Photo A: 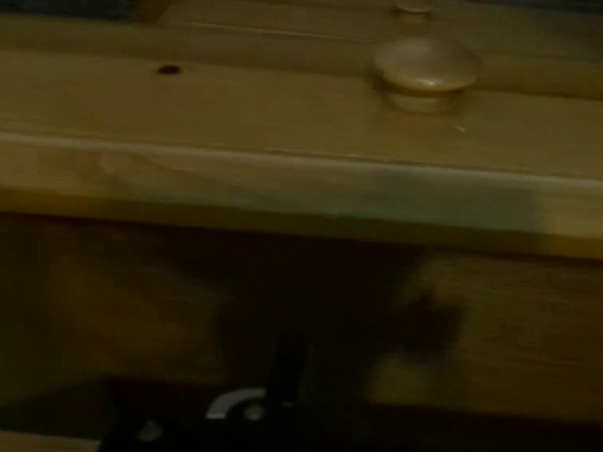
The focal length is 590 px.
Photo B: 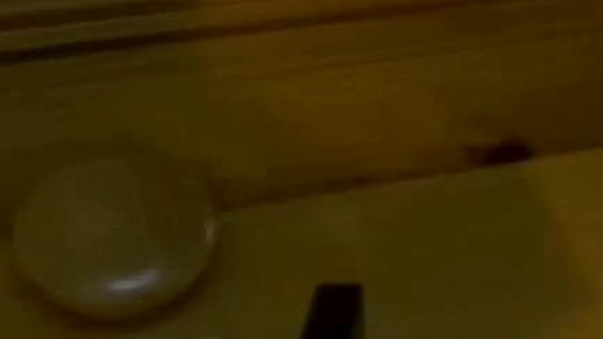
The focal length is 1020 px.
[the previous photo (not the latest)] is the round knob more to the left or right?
Right
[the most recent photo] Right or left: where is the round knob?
Left
